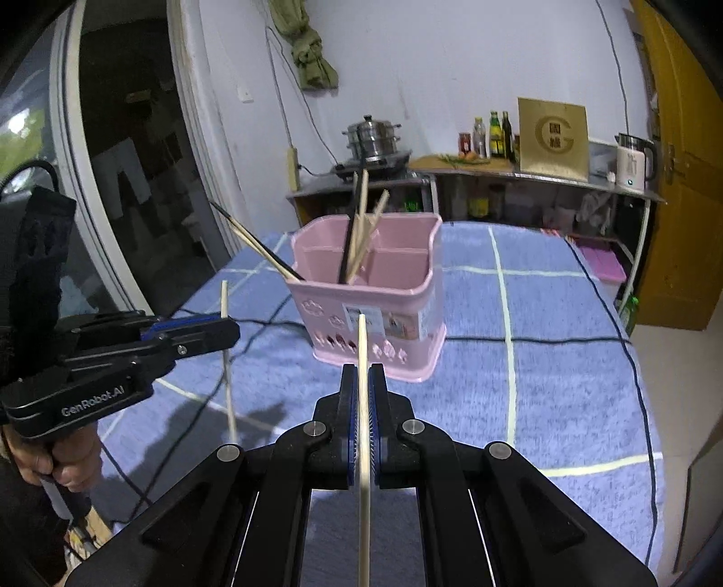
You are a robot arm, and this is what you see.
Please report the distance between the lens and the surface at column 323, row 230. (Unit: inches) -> 12.7 inches.
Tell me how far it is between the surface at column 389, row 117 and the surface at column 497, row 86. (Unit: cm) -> 65.5 centimetres.
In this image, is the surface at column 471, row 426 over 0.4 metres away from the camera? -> No.
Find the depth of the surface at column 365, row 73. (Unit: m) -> 1.209 metres.
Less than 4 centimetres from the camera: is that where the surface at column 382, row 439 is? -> No.
